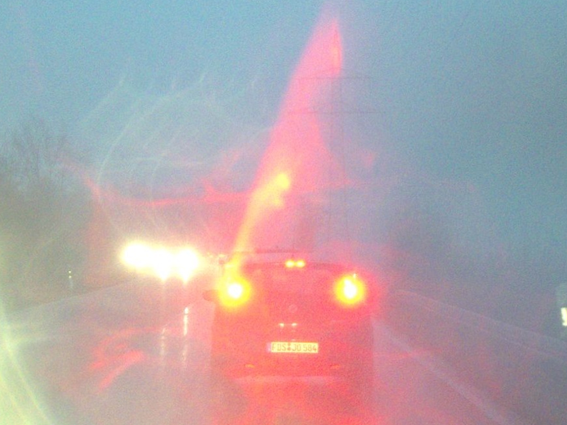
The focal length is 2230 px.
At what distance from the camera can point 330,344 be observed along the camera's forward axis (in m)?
21.5

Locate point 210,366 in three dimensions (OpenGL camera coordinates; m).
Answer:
(-0.71, -1.49, -21.71)

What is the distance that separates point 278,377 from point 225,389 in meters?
0.53

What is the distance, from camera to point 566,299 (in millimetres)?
22270

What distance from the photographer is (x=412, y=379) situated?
21.5 m

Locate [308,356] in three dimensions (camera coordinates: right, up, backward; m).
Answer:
(0.24, -1.38, -21.55)

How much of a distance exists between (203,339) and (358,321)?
1520 mm

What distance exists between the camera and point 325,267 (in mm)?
21715

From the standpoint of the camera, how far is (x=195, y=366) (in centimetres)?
2170

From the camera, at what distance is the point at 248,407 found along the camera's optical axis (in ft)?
70.5

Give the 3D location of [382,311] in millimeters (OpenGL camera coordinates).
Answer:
(970, -964, -21715)

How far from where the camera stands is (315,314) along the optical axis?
2160 centimetres

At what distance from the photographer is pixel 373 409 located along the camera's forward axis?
21.5 metres

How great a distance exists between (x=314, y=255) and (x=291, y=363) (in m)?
1.23

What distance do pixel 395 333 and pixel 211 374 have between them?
6.02 feet

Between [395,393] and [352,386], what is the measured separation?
16.5 inches

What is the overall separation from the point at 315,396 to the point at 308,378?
0.19 metres

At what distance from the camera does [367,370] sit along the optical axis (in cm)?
2166
